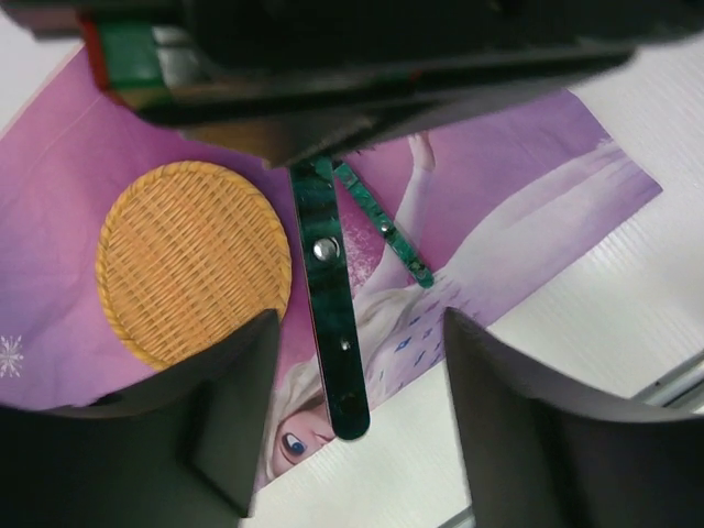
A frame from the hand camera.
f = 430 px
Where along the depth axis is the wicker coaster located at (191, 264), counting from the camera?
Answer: roughly 36.6 cm
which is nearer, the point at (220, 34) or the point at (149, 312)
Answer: the point at (220, 34)
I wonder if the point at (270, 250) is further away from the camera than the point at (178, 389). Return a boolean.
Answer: true
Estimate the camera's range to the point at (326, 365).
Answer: roughly 12.3 cm
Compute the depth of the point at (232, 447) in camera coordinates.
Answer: roughly 9.7 cm
